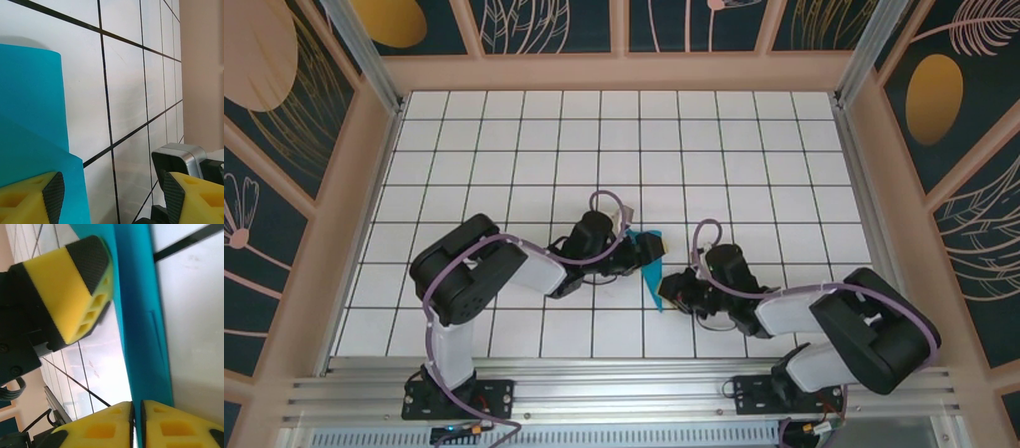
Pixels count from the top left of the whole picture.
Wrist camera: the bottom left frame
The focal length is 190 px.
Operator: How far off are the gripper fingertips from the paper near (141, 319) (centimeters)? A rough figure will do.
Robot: around 4 centimetres
